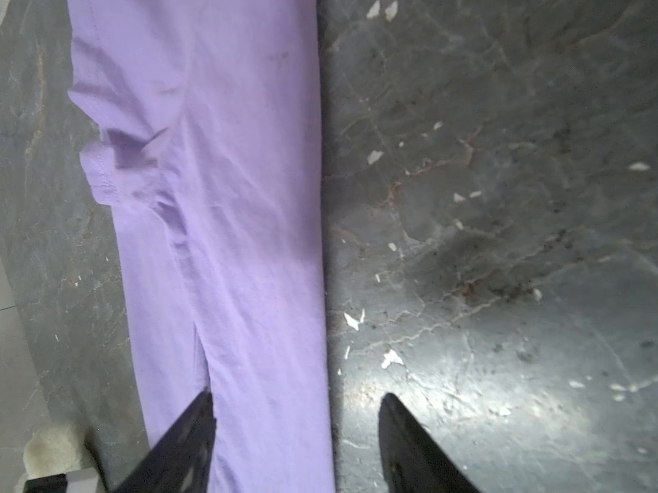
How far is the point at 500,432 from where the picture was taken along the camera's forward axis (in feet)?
0.41

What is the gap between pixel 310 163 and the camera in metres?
0.14

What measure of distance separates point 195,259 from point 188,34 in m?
0.12

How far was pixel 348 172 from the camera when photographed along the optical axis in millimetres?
132

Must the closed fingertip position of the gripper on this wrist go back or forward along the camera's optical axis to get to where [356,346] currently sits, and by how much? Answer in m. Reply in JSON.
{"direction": "forward", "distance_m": 0.053}

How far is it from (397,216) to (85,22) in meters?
0.26

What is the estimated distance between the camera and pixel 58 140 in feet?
0.80

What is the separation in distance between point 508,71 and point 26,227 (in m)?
0.51

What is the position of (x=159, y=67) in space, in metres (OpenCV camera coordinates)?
(-0.100, -0.099, 0.153)

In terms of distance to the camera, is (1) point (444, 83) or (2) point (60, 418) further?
(2) point (60, 418)

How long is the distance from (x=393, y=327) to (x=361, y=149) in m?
0.08

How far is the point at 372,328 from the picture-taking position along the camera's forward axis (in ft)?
0.46

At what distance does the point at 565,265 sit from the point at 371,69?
0.10m

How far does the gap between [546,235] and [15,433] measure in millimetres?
775

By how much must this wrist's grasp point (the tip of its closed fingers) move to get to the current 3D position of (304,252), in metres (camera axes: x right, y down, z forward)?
(-0.002, -0.048, 0.051)

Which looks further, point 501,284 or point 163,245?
point 163,245

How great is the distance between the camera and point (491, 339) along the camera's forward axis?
0.12 metres

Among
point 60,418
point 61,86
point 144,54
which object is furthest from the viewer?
point 60,418

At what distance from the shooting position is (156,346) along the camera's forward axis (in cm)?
22.4

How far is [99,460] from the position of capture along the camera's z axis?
341mm

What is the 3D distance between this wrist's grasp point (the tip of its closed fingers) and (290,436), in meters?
0.10

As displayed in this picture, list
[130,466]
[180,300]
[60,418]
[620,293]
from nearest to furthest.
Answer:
[620,293] → [180,300] → [130,466] → [60,418]

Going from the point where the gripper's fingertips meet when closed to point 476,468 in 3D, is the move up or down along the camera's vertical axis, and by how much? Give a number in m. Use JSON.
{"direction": "down", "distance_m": 0.043}

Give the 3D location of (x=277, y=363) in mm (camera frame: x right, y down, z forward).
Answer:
(-32, 66, 163)

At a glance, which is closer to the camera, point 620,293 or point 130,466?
point 620,293

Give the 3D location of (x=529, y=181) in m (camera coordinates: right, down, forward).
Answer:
(0.070, -0.022, 0.107)

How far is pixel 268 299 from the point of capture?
0.16m
